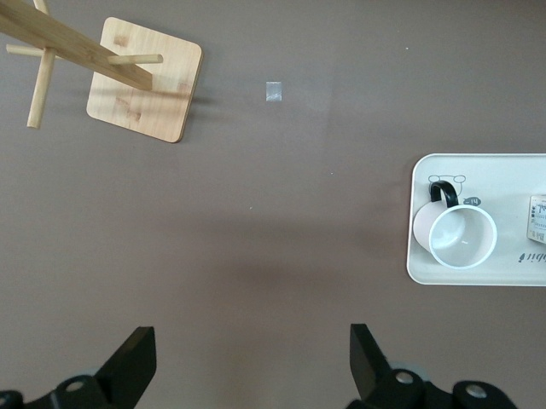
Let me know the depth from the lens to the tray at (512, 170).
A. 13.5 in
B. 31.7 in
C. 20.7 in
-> C. 20.7 in
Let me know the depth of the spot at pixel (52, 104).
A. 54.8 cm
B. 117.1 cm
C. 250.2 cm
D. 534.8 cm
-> A. 54.8 cm
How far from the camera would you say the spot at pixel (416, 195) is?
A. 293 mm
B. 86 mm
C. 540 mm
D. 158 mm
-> C. 540 mm
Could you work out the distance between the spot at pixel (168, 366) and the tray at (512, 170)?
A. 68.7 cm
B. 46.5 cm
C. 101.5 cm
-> A. 68.7 cm
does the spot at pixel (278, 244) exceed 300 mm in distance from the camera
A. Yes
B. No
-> A. Yes
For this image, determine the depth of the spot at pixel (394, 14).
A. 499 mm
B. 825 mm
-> A. 499 mm
